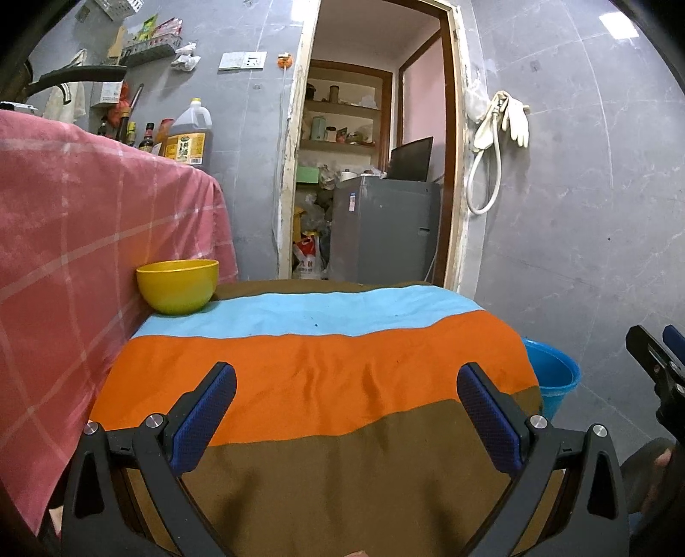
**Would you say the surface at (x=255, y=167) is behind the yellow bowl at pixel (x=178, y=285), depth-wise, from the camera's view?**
Yep.

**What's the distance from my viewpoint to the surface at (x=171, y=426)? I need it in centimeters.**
6 centimeters.

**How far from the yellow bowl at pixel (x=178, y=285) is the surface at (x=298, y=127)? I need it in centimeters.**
76 centimeters.

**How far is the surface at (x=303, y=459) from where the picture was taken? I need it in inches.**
6 inches.

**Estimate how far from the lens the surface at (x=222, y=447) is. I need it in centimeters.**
14 centimeters.

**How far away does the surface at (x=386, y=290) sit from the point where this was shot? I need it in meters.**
0.48 meters.

